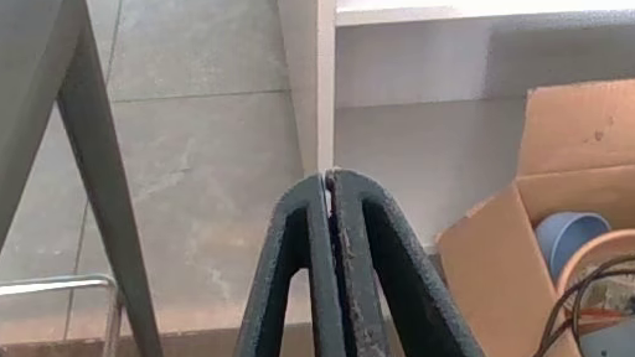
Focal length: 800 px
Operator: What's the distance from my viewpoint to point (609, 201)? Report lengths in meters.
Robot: Estimated at 1.02 m.
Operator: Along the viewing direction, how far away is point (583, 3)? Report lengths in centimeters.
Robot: Approximately 85 cm.
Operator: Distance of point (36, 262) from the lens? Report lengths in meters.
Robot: Around 1.20 m.
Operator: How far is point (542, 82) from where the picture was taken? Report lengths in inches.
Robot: I'd say 52 in.
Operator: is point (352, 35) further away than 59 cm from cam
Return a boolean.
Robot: true
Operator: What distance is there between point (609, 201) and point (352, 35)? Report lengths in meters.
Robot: They're about 0.46 m apart.
